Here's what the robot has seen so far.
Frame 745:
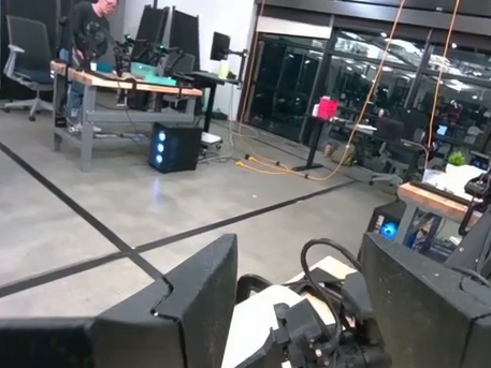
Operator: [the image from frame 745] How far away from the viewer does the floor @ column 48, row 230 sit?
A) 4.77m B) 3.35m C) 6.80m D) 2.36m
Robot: D
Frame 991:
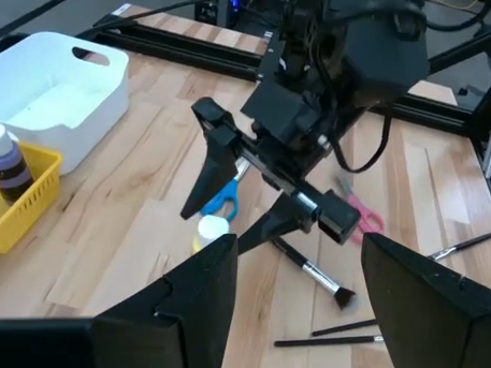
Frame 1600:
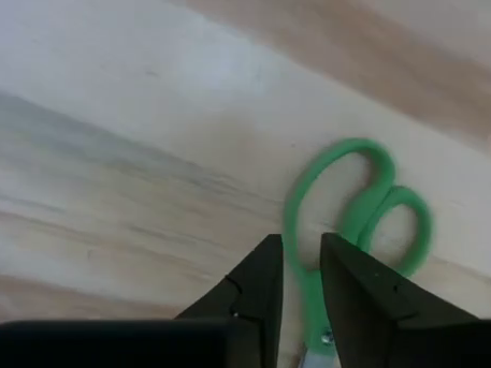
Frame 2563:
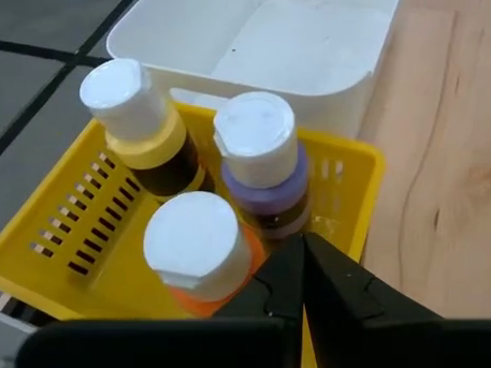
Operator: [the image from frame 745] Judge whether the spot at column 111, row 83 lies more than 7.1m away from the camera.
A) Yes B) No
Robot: B
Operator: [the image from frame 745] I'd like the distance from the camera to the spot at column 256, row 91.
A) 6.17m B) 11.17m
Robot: A
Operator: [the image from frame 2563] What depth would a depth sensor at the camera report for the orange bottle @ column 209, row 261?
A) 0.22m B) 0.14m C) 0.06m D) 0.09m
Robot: D
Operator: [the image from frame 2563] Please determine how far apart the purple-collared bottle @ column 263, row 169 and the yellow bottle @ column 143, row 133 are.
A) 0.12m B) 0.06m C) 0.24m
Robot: B
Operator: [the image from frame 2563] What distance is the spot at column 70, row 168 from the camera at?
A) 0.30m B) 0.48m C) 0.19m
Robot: C
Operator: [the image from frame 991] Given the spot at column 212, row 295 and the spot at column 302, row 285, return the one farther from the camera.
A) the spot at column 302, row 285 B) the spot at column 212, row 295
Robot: A
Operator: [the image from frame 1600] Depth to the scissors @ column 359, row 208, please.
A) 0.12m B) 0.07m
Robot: A
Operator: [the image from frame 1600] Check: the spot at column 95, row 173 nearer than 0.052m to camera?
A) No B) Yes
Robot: A
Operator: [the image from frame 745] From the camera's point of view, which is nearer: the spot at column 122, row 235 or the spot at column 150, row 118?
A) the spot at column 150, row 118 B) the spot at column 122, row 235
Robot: B
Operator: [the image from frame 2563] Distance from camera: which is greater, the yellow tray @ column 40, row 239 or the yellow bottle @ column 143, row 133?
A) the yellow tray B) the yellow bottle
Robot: A
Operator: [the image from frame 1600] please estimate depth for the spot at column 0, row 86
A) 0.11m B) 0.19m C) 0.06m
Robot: A
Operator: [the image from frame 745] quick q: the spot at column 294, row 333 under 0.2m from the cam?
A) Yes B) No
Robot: B
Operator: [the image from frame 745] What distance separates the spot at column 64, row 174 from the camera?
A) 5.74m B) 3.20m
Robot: B
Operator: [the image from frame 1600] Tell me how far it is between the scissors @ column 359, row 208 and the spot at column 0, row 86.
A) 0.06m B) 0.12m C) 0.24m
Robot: B
